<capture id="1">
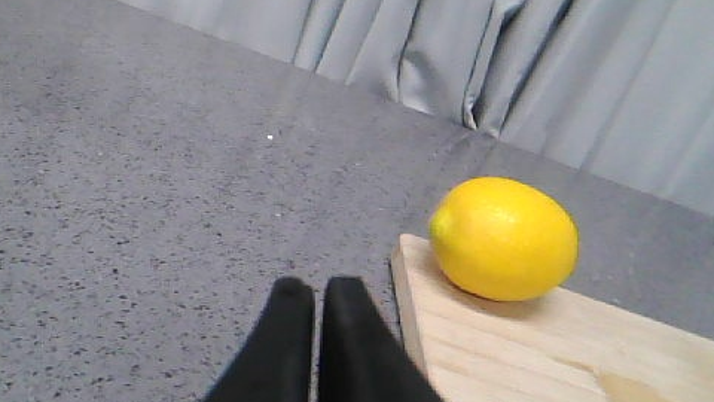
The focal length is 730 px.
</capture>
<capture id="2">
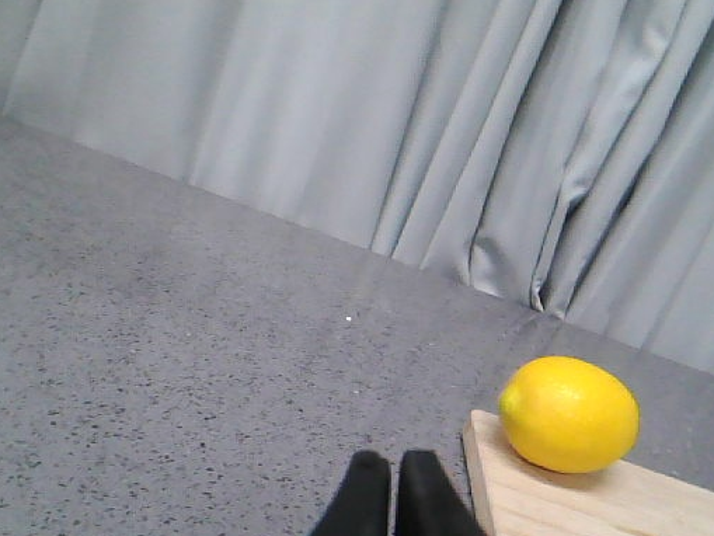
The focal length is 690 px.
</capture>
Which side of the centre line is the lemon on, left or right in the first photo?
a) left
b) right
b)
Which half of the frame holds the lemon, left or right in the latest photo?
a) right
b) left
a)
